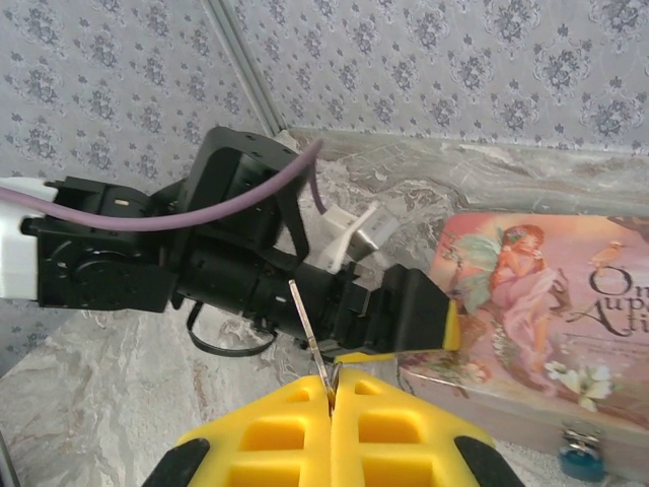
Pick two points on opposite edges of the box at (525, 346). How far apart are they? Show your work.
True size ≈ 19.1 cm
Endpoints: (523, 444), (529, 214)
Size in pixels = √((529 - 523)² + (444 - 214)²) = 230 px
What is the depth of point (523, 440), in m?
0.299
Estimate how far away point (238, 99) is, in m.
0.869
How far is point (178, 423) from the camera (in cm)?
43.3
